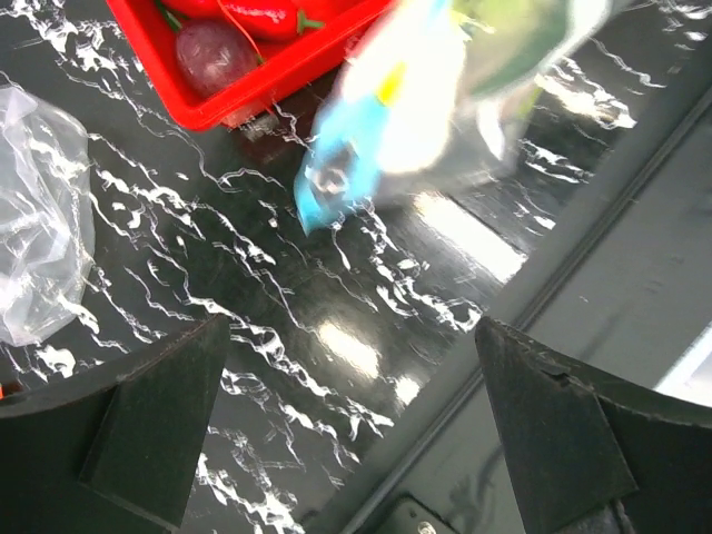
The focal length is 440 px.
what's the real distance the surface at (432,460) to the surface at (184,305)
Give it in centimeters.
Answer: 27.1
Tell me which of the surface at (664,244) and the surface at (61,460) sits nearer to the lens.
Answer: surface at (61,460)
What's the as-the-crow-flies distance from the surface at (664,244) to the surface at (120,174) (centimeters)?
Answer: 48.8
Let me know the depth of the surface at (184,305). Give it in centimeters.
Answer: 40.6
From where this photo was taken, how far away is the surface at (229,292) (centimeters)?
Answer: 40.2
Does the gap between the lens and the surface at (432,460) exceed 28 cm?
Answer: Yes.
